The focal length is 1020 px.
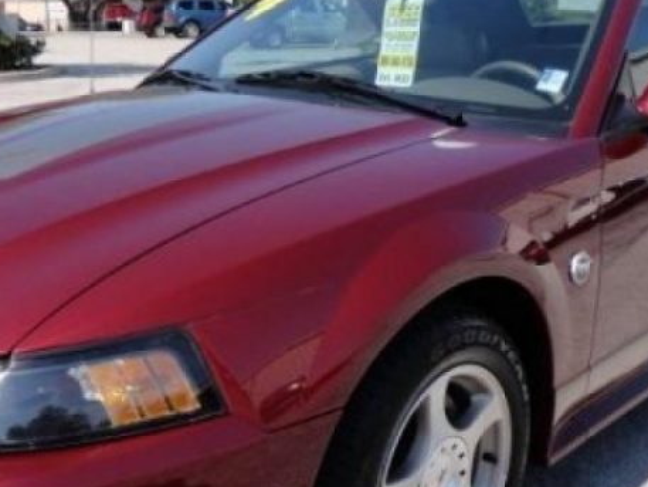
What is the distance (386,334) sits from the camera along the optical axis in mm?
1987

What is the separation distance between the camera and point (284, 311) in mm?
1852

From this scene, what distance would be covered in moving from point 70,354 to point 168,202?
49 centimetres

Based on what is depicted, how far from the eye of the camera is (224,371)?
5.80ft

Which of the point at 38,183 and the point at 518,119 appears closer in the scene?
the point at 38,183

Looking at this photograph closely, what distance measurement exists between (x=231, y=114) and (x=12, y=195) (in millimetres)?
755

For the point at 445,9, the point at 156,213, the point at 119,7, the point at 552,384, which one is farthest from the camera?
the point at 119,7

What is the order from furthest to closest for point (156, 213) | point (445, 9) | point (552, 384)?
point (445, 9) → point (552, 384) → point (156, 213)

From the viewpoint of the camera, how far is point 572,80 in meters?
2.76

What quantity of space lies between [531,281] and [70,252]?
3.52 ft

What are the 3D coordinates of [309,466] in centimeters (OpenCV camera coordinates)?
(-3, 42, 189)

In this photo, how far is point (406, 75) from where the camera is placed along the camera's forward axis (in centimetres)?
293

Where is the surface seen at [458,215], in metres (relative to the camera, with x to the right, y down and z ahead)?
(0.29, -0.06, 2.22)

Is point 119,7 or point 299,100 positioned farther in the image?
point 119,7

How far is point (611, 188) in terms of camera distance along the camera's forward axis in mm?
2658

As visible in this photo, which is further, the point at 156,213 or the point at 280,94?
the point at 280,94

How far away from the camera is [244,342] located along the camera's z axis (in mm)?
1792

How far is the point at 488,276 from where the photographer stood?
7.37 feet

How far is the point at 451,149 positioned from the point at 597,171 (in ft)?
1.35

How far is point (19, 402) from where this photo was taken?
64.7 inches

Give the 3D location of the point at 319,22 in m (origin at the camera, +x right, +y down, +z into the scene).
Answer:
(-0.02, -0.72, 3.34)

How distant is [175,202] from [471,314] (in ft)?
2.31

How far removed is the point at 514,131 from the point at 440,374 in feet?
2.48
